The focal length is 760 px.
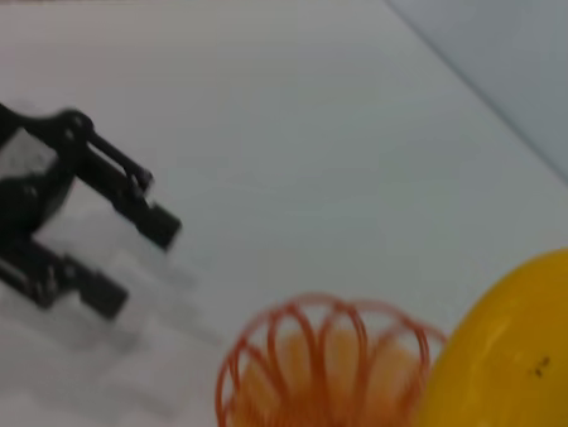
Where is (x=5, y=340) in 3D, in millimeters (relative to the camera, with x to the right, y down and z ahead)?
(-135, 62, 377)

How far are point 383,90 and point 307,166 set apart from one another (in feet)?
0.409

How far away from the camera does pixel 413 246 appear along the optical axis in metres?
0.467

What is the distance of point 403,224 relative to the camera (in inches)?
18.98

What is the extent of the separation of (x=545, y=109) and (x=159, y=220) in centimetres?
31.7

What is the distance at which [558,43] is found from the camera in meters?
0.534

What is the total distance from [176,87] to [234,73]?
0.050 metres

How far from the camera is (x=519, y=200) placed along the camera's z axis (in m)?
0.516

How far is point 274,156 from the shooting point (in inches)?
20.42

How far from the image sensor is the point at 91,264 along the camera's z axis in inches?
16.62

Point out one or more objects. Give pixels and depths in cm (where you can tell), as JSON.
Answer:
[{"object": "banana", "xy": [511, 393]}, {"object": "basket", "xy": [318, 412], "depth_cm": 35.4}]

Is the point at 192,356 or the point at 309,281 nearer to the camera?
the point at 192,356

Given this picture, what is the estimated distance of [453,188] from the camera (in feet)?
1.695

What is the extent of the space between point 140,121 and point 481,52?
0.907 feet

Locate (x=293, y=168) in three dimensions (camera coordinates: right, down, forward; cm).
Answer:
(0.6, -3.0, 51.1)

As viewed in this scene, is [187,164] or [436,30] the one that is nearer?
[187,164]

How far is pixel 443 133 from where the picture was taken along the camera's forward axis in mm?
566

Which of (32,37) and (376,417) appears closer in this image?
(376,417)
